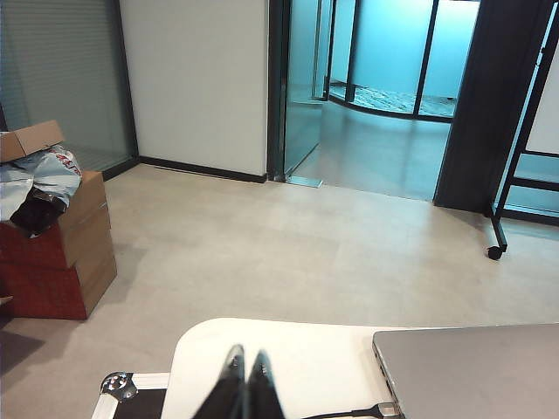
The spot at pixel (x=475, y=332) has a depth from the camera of 1.4 feet.
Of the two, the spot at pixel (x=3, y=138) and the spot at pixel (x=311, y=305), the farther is the spot at pixel (x=311, y=305).
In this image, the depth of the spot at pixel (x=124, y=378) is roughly 2.0 feet.
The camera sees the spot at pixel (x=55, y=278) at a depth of 4.3 feet.
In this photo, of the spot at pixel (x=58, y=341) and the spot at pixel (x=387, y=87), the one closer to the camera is the spot at pixel (x=58, y=341).
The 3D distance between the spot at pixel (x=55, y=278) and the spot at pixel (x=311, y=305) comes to 2.9 feet.
